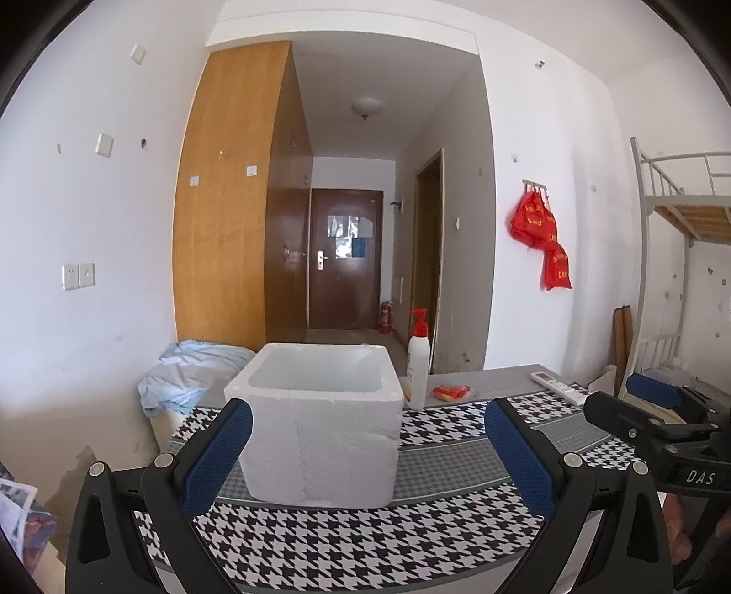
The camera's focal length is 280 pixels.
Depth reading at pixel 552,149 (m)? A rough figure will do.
It's 1.3m away.
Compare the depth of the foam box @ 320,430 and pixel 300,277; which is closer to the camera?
It's the foam box @ 320,430.
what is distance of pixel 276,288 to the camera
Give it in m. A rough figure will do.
Pixel 276,288 sits about 1.8m away.
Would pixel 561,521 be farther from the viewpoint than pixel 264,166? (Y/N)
N
